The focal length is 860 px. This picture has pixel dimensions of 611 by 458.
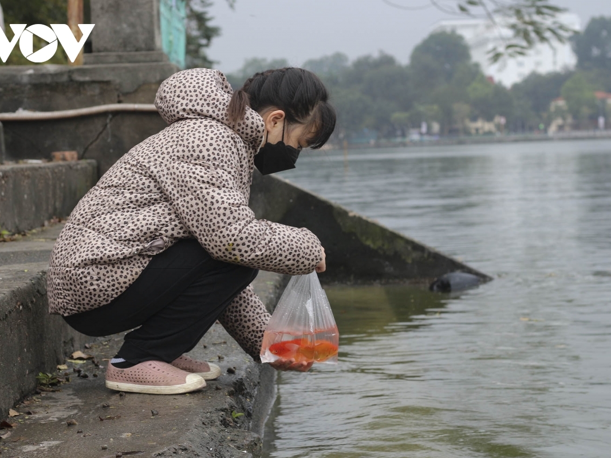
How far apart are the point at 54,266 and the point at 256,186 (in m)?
3.79

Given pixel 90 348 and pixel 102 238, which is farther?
pixel 90 348

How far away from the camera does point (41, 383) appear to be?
8.65 feet

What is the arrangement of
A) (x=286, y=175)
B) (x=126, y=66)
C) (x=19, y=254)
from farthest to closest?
(x=286, y=175), (x=126, y=66), (x=19, y=254)

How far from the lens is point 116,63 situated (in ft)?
19.7

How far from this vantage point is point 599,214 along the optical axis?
12029mm

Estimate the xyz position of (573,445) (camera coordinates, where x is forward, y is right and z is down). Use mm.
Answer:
(2831, 882, 713)

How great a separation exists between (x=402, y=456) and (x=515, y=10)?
11.4 feet

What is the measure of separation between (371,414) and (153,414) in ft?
3.69

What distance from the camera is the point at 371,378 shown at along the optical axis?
3757 millimetres

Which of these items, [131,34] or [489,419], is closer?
[489,419]

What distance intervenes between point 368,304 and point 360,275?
849 millimetres

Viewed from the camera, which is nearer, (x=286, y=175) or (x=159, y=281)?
(x=159, y=281)

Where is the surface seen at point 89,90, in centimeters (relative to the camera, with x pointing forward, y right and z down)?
(591, -149, -96)

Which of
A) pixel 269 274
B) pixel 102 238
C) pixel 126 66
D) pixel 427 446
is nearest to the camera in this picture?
pixel 102 238

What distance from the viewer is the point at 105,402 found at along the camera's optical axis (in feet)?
8.10

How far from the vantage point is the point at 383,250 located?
6527 mm

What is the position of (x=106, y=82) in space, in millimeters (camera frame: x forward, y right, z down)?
(5892, -1365, -1009)

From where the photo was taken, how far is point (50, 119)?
586 cm

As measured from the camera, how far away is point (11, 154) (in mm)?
5904

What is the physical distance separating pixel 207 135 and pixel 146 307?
52 centimetres

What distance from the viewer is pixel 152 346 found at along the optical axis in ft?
8.39

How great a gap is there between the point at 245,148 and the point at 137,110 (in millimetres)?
3503
